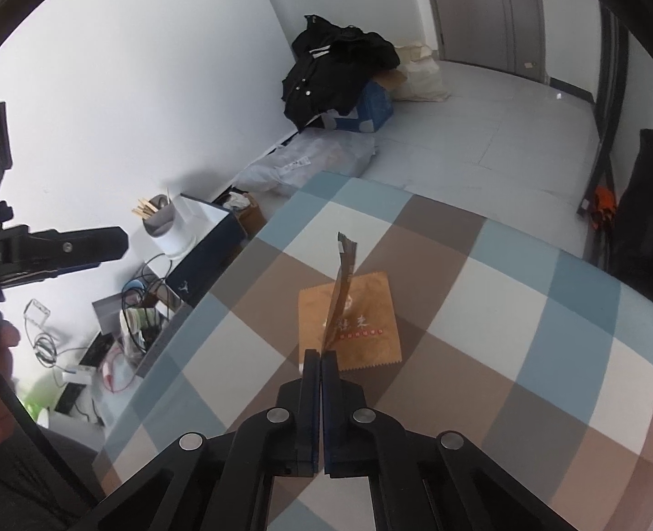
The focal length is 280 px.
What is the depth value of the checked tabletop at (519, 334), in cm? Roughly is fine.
14
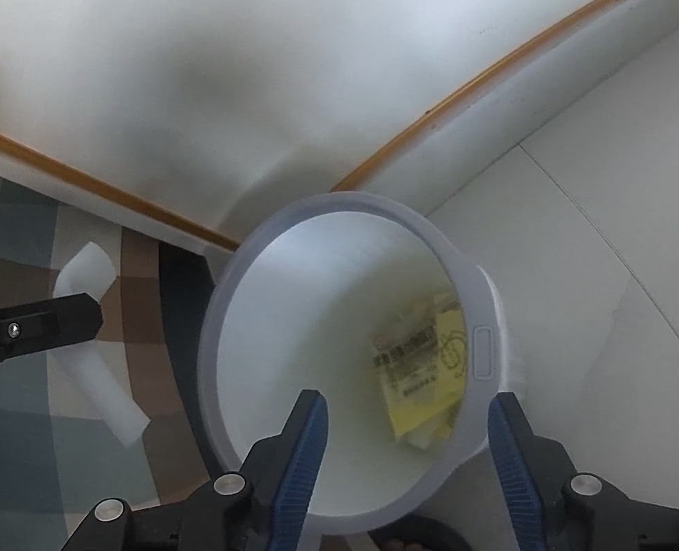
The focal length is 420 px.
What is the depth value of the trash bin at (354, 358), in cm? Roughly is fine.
41
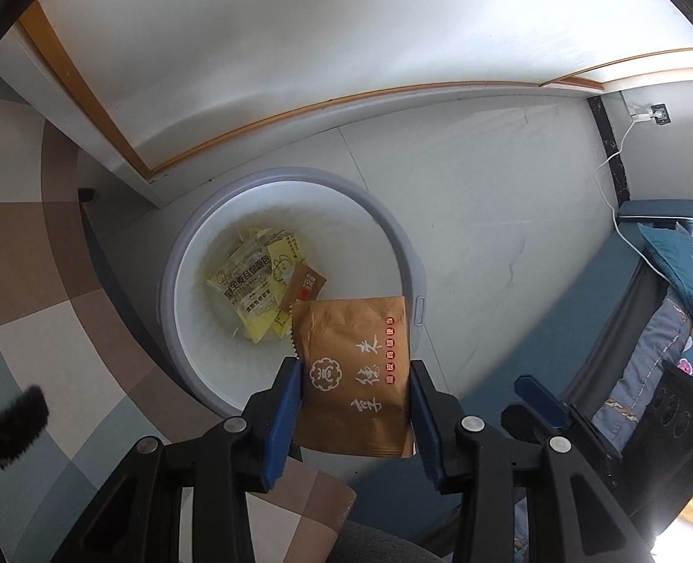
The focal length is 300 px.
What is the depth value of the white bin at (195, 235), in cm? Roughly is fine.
19
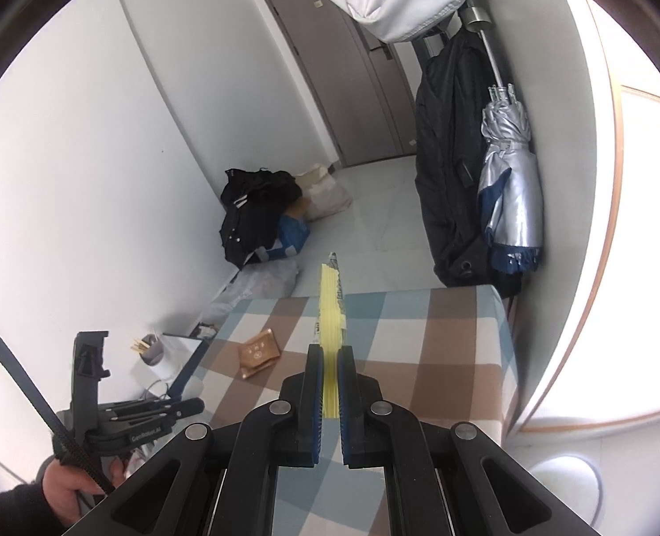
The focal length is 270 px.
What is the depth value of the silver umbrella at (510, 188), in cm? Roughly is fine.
24
